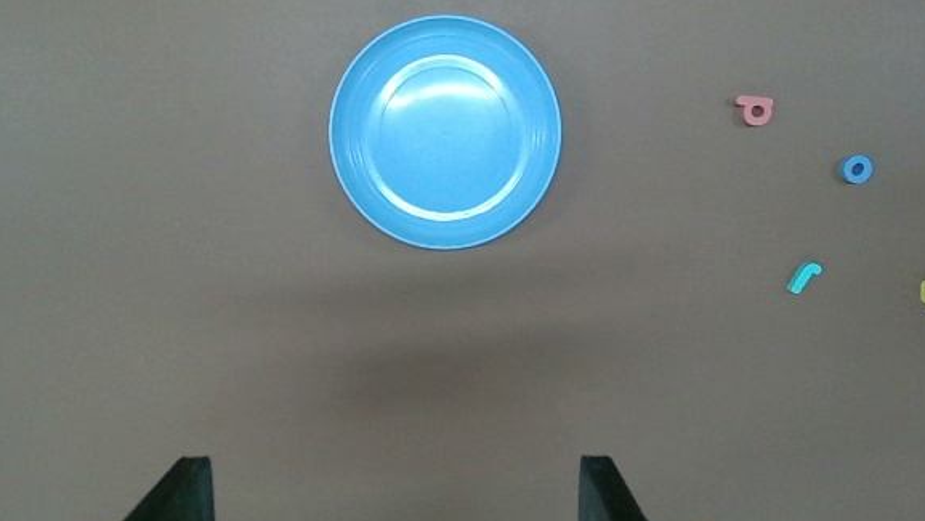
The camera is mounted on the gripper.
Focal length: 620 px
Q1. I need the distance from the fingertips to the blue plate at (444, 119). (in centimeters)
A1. roughly 41.4 centimetres

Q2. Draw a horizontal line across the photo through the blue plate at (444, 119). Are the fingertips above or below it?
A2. below

